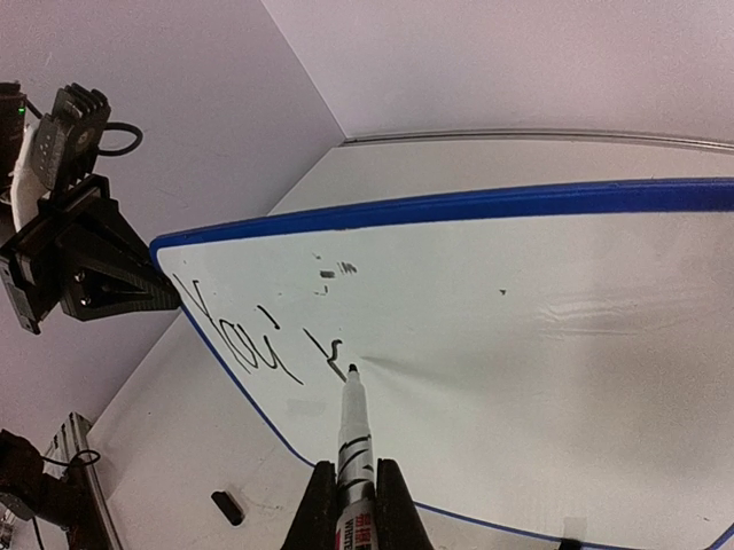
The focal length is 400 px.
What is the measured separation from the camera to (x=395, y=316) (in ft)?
0.431

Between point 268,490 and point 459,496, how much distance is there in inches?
7.48

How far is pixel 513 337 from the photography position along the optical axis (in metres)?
0.112

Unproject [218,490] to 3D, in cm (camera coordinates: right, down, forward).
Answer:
(-13.8, 20.9, 33.5)

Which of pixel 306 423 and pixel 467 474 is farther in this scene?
pixel 306 423

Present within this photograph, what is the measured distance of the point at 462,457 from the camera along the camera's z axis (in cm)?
17.0

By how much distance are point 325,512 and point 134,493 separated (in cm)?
46.5

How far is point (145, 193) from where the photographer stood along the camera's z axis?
1.841 feet

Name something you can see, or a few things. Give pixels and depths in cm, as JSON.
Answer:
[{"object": "black-and-white marker", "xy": [350, 441], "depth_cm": 10.1}]

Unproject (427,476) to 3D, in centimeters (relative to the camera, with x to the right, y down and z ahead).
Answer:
(3.8, 11.0, 19.9)

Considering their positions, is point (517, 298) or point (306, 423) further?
point (306, 423)

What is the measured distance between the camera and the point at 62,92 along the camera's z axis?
141 mm

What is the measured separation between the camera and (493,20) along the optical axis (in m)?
0.426

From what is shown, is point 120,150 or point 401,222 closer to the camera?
point 401,222

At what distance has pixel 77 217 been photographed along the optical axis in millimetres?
196

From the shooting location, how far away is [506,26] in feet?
1.392

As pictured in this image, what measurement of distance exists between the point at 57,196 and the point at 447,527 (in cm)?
33.2

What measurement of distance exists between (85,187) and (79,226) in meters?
0.045
